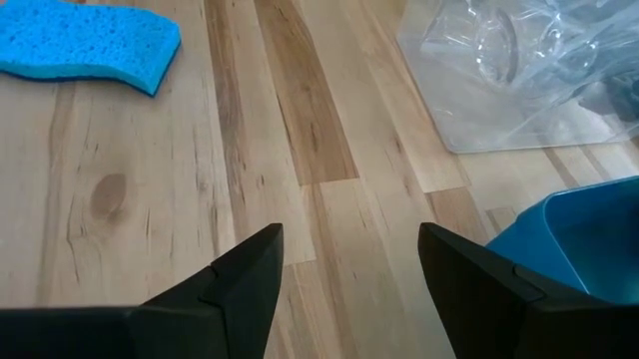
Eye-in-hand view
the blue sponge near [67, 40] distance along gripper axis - 13.2 centimetres
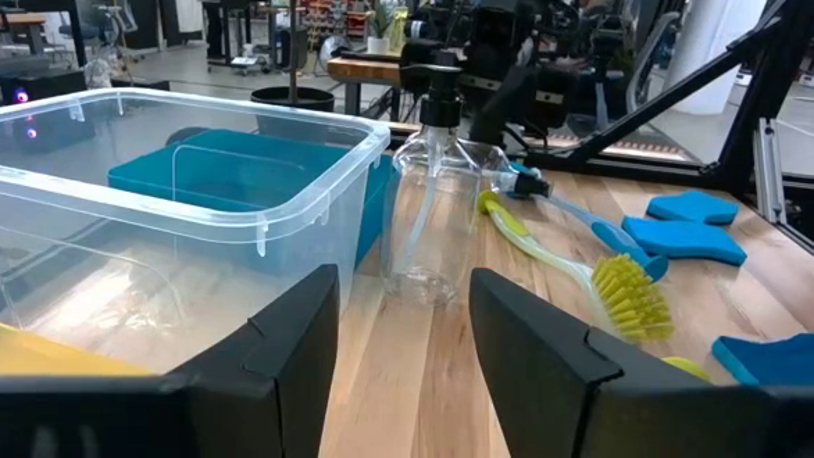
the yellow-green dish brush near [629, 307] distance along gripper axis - 20.2 centimetres
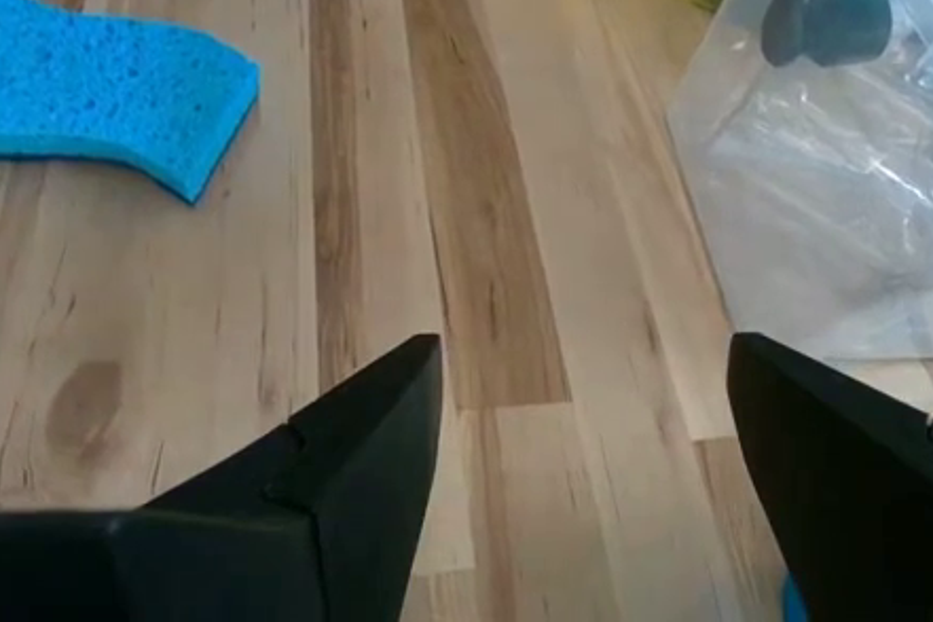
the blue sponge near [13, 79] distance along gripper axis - 13.7 centimetres
